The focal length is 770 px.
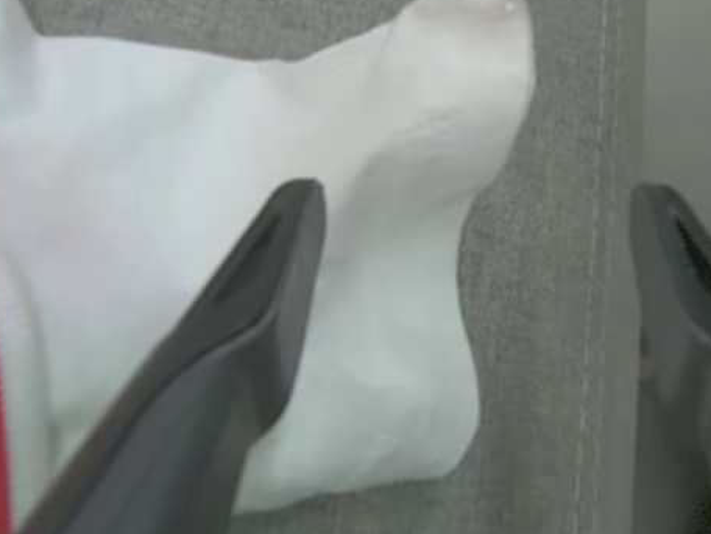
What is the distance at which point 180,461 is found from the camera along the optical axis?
7.3cm

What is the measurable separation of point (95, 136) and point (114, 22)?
0.093 ft

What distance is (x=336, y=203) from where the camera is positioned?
11.9 centimetres

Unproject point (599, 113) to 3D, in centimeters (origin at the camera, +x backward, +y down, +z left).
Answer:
(-16.9, -3.6, -5.7)

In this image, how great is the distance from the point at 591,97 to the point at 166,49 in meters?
0.094

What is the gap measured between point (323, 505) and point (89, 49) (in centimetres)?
8.6

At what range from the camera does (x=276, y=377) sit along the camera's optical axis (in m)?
0.089

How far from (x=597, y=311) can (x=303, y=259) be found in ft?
0.278

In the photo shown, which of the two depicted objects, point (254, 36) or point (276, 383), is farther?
point (254, 36)

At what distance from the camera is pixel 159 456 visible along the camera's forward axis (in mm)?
73

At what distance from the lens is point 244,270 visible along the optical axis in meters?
0.091

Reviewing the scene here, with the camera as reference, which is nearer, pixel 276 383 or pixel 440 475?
pixel 276 383

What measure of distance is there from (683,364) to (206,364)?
5.0cm

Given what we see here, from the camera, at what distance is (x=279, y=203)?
0.099 meters

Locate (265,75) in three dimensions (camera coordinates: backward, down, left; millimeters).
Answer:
(-134, -34, 16)

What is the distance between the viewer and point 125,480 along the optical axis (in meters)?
0.070

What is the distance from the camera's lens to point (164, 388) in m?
0.078

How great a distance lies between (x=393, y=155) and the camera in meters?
0.113

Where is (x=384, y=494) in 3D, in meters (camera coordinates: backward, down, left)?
(-0.133, 0.038, -0.005)

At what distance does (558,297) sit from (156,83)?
0.285ft
